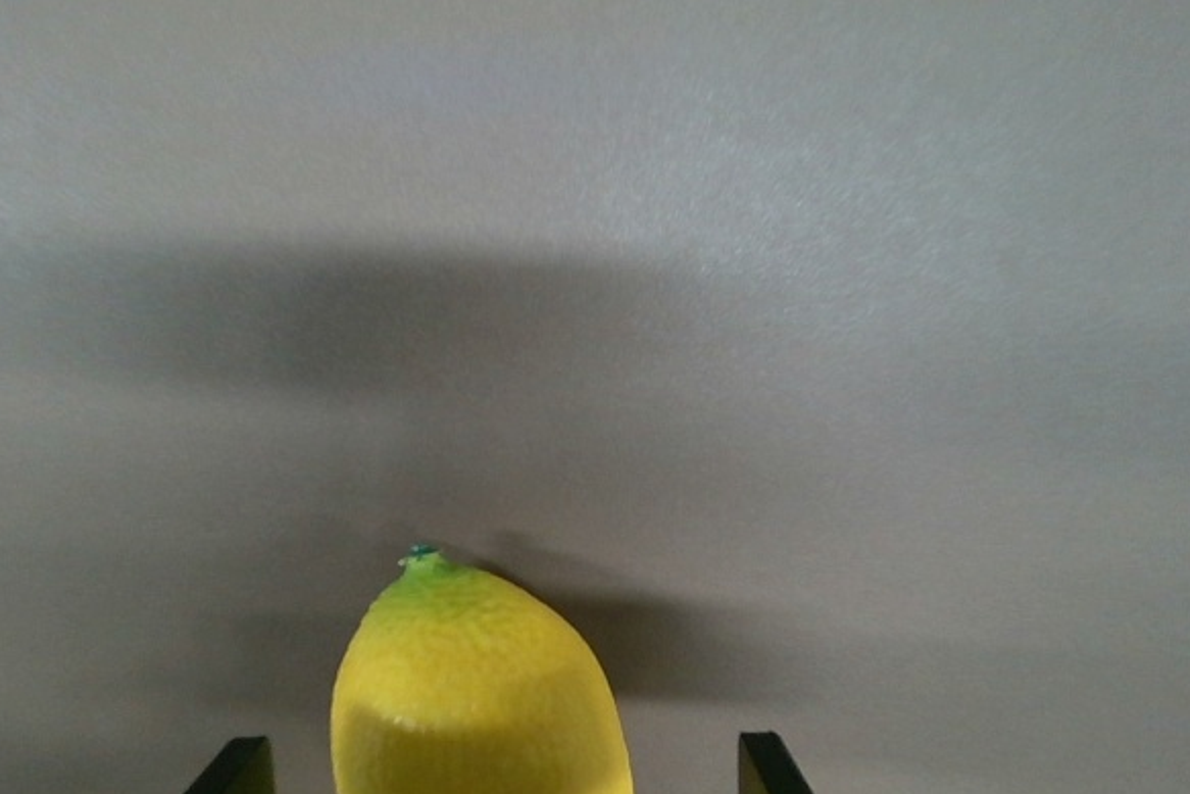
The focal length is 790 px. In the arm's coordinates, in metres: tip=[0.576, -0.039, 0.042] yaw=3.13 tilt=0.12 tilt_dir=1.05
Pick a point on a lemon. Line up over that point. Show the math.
Lemon: pixel (484, 764)
Going straight down, the gripper lands at: (508, 745)
Error right in the picture ≈ -0.003 m
Error up in the picture ≈ 0.003 m
Picture right, in the arm's axes = (cos(yaw), sin(yaw)) = (cos(3.13), sin(3.13)) = (-1.000, 0.012)
Picture up, in the arm's axes = (-sin(yaw), cos(yaw)) = (-0.012, -1.000)
Move = error right · picture right + error up · picture up = -0.003 · (-1.000, 0.012) + 0.003 · (-0.012, -1.000) = (0.003, -0.003) m
Goal = tip + move = (0.576, -0.039) + (0.003, -0.003) = (0.579, -0.042) m
Length of the move = √(0.003² + (-0.003)²) = 0.004 m
Lined up before moving (within 0.02 m)? 0.004 < 0.02, so yes
